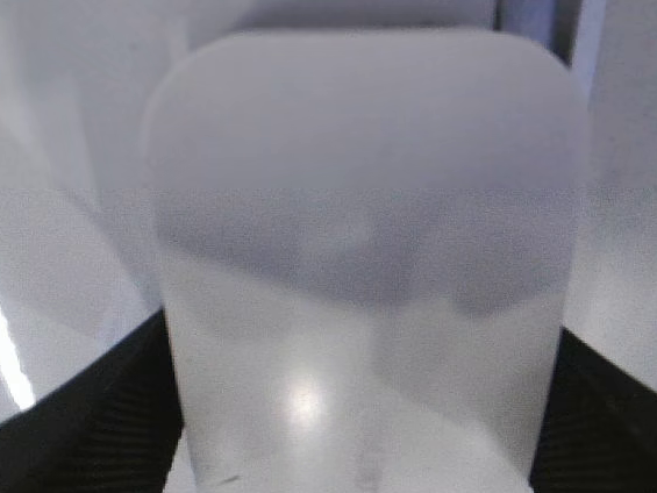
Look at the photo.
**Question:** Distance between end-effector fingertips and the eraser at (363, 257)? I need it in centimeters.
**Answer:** 4.2 centimeters

